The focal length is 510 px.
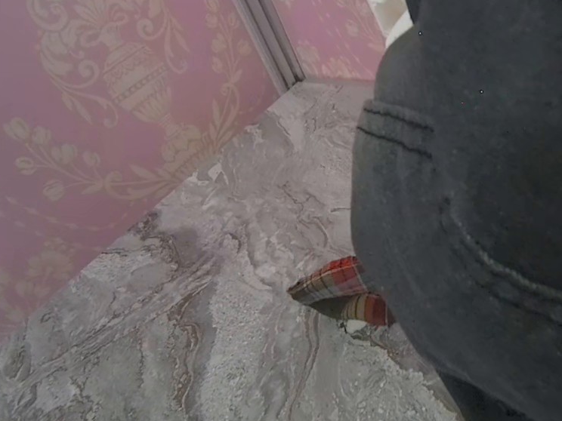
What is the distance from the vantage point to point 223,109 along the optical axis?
2.760 ft

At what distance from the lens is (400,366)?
36.7 cm

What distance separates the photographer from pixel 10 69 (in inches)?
26.54

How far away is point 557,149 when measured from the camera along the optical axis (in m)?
0.08

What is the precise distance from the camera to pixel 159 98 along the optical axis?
2.554ft

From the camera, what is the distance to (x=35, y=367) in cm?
58.1

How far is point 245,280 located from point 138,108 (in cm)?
34.0

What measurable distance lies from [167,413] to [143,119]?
16.88 inches

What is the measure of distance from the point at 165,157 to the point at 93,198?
106 millimetres

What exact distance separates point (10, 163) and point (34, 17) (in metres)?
0.16

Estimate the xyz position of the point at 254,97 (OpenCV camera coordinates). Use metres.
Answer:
(-0.030, -0.172, 0.870)

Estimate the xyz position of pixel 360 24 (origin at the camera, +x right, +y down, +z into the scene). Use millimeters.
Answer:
(116, -244, 705)

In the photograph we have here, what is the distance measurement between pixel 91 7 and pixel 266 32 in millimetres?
240

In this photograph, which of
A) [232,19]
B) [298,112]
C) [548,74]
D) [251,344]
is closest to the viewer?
[548,74]

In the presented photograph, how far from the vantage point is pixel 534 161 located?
0.263 feet

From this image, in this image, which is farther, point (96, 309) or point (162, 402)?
point (96, 309)

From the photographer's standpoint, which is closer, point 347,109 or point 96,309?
point 96,309

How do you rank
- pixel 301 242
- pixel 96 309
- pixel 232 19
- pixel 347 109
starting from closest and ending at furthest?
pixel 301 242, pixel 96 309, pixel 347 109, pixel 232 19

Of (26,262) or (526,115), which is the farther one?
(26,262)

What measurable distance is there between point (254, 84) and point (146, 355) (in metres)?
0.48

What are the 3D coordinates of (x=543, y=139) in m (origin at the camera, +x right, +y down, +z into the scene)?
(0.045, -0.012, 0.078)

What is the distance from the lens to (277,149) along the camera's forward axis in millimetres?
689

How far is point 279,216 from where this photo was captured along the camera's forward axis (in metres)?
0.58
